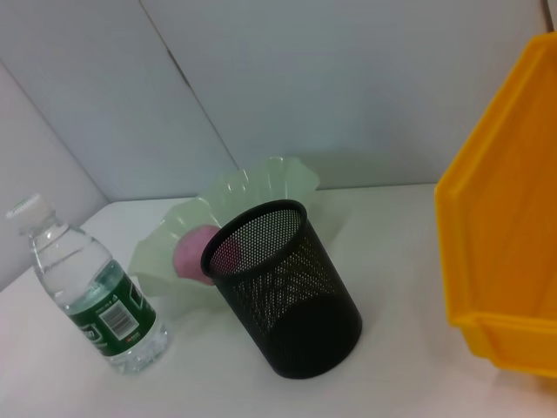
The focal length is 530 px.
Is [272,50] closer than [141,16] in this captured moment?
Yes

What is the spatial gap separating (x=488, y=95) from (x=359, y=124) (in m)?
0.129

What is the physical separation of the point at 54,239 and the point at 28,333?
11.61 inches

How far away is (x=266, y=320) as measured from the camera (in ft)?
1.155

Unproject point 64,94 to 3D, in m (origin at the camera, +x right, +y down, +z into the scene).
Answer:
(-0.334, -0.176, 0.808)

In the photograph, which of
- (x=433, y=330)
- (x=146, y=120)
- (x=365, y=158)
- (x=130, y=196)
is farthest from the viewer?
(x=130, y=196)

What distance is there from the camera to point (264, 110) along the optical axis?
1.900 feet

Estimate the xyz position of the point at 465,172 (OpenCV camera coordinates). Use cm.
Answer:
(9.4, -1.9, 27.6)

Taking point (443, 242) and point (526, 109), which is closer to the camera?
point (443, 242)

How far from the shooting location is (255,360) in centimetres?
41.5

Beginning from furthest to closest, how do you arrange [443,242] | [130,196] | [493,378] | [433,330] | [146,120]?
[130,196] → [146,120] → [433,330] → [493,378] → [443,242]

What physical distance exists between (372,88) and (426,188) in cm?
11.0

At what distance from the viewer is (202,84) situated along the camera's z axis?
611 mm

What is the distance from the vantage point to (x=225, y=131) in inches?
25.30

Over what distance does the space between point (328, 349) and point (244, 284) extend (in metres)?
0.080

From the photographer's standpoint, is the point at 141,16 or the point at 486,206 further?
the point at 141,16

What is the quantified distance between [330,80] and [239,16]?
109 millimetres

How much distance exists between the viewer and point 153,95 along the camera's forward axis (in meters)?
0.680

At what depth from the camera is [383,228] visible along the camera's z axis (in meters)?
0.484

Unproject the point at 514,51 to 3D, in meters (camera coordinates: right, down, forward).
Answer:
(0.168, -0.115, 0.388)

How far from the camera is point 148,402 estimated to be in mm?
437

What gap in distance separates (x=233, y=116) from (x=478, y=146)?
0.373 m

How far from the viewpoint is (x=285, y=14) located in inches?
18.92
